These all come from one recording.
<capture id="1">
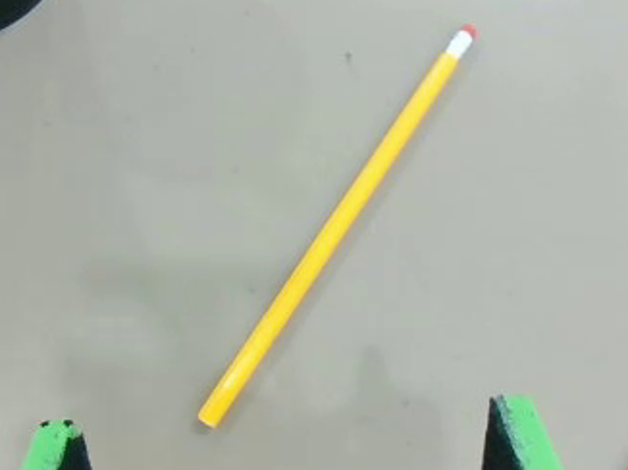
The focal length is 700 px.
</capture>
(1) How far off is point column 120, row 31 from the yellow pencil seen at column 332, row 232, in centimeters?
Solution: 11.0 centimeters
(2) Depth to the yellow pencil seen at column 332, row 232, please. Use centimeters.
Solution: 24.9 centimeters
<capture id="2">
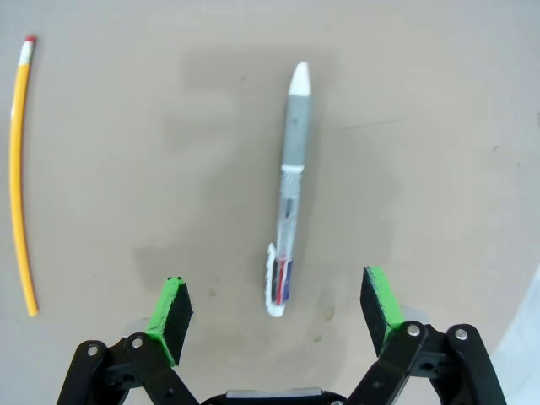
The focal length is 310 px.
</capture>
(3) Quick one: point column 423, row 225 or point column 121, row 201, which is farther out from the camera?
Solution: Point column 423, row 225
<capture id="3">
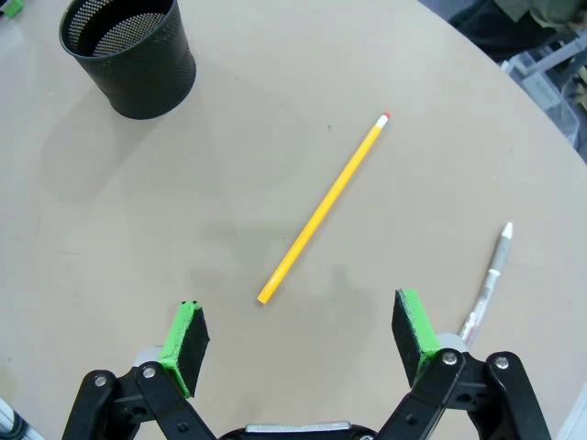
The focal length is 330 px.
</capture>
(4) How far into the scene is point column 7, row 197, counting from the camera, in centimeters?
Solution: 21.5 centimeters
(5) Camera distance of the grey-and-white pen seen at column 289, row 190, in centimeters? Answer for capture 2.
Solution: 15.6 centimeters
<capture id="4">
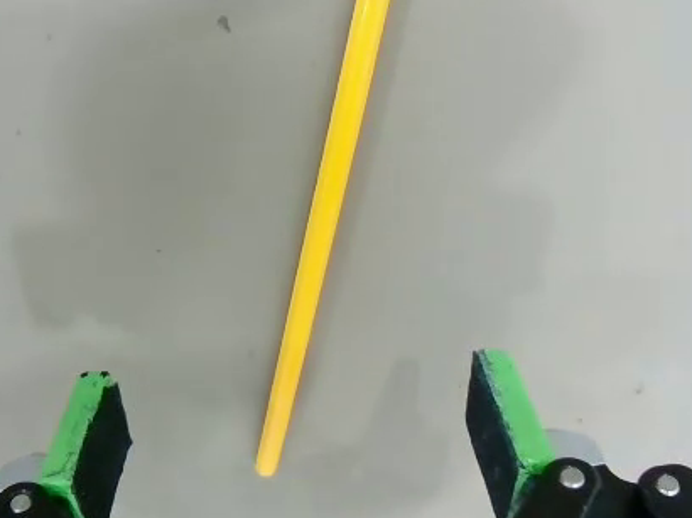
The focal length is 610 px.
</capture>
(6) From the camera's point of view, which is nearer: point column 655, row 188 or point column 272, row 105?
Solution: Point column 272, row 105
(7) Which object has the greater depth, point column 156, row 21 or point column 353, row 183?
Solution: Point column 353, row 183
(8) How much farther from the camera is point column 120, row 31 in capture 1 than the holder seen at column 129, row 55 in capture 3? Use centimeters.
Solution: 9.3 centimeters
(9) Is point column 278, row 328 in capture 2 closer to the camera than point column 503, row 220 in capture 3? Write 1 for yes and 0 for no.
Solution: 1
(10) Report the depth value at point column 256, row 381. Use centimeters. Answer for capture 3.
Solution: 23.5 centimeters
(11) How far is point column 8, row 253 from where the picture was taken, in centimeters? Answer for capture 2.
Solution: 15.4 centimeters
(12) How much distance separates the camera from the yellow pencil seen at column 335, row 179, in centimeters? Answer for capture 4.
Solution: 15.0 centimeters
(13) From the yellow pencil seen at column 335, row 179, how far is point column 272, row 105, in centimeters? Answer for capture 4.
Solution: 2.4 centimeters
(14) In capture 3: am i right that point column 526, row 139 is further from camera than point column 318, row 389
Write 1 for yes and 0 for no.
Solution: 1
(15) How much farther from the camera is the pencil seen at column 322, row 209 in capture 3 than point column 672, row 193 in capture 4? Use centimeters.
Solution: 7.7 centimeters
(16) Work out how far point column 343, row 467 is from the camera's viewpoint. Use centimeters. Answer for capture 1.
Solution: 24.4 centimeters
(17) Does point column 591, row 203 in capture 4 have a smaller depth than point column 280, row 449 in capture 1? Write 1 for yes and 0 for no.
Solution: 1
